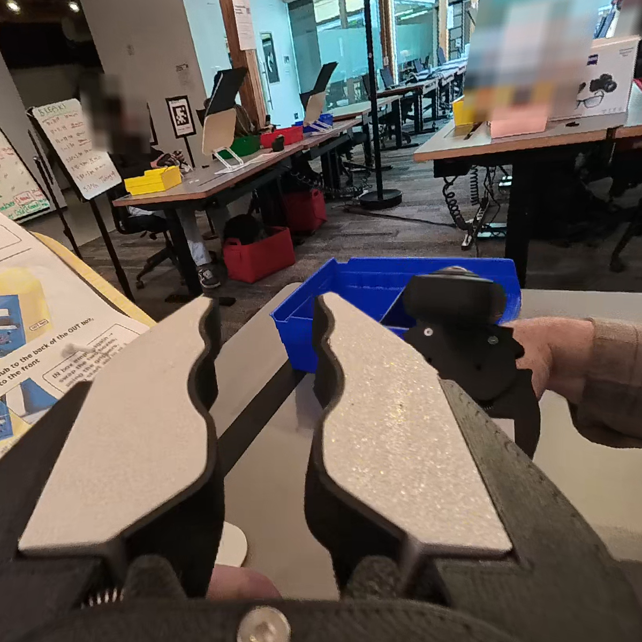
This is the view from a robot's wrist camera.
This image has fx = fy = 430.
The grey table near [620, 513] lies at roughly 0.41 meters from the camera.
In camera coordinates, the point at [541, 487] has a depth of 0.07 meters.
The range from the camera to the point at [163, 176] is 2.48 meters.
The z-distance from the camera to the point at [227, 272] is 3.22 meters.
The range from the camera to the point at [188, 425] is 0.08 meters.
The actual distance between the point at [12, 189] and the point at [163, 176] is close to 1.34 meters.
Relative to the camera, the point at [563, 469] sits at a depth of 0.45 meters.
